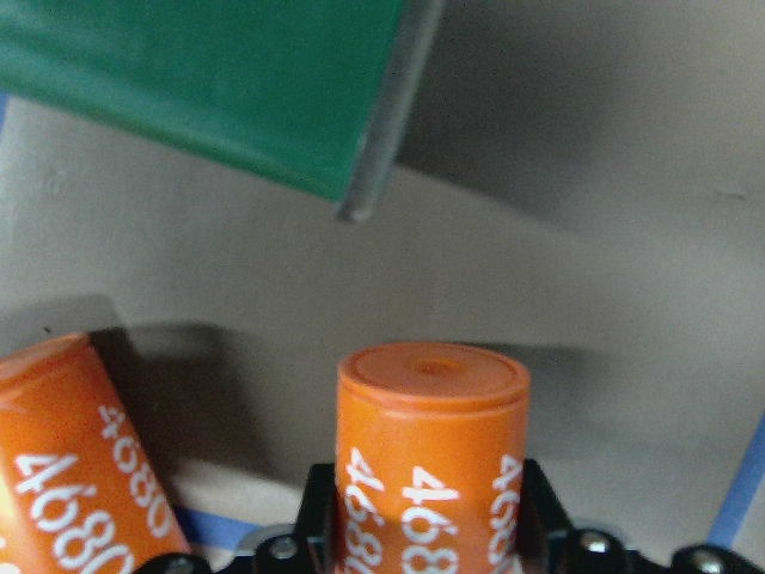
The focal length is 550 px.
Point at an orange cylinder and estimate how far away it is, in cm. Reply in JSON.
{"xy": [434, 413], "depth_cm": 11.8}
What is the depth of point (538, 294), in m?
0.159
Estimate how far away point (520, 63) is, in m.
0.147
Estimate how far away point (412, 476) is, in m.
0.119
